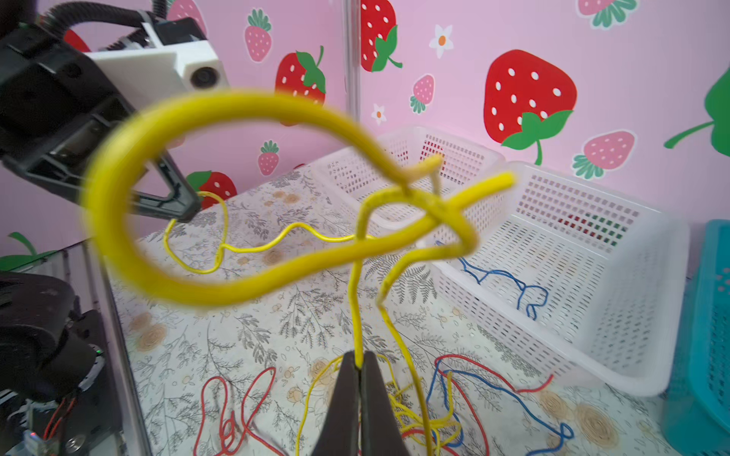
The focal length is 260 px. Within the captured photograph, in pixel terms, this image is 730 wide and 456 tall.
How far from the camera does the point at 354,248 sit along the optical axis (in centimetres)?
7.3

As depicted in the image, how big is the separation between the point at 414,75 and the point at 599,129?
16.37 inches

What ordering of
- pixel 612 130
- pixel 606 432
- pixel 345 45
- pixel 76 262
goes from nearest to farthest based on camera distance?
pixel 606 432 < pixel 612 130 < pixel 76 262 < pixel 345 45

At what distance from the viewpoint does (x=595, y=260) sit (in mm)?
457

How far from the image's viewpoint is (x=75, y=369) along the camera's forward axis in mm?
307

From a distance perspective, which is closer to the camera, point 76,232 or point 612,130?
point 612,130

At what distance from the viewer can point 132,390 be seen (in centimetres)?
32.2

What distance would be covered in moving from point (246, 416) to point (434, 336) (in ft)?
0.839

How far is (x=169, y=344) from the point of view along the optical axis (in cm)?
36.6

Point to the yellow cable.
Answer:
[237, 99]

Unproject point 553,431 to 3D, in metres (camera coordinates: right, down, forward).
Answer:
(0.210, 0.214, 0.278)

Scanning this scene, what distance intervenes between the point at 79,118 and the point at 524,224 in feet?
2.089

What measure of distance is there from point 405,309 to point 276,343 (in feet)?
0.639

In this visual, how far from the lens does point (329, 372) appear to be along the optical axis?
0.334 m

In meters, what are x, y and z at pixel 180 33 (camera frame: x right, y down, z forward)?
(-0.133, -0.130, 0.188)

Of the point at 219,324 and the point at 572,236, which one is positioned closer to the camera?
the point at 219,324

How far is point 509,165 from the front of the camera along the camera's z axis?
518 millimetres

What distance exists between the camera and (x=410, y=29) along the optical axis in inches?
24.97
